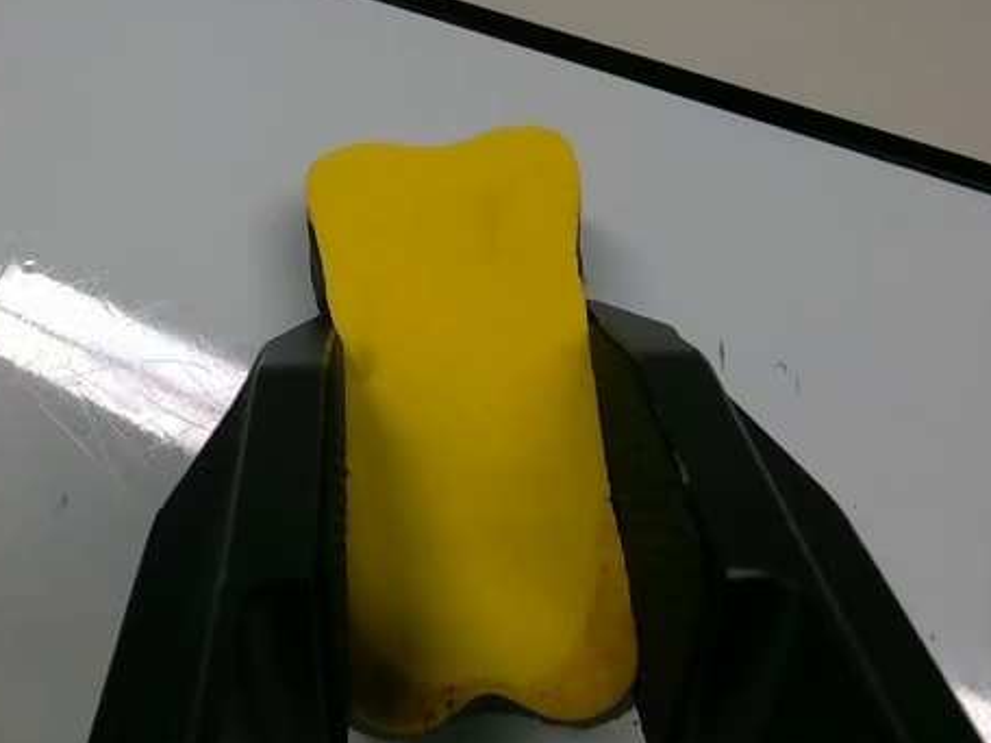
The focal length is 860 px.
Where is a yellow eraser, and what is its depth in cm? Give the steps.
Pixel: (463, 396)
Edge pixels: (447, 144), (496, 696)
Size in the image = √((496 - 447)² + (696 - 144)²) = 554 px
True size ≈ 6.1 cm
Distance = focal length · true size / size in the image = 860 · 6.1 / 554 = 9.5 cm
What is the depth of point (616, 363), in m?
0.09
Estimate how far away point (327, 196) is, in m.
0.10
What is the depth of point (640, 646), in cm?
8.0
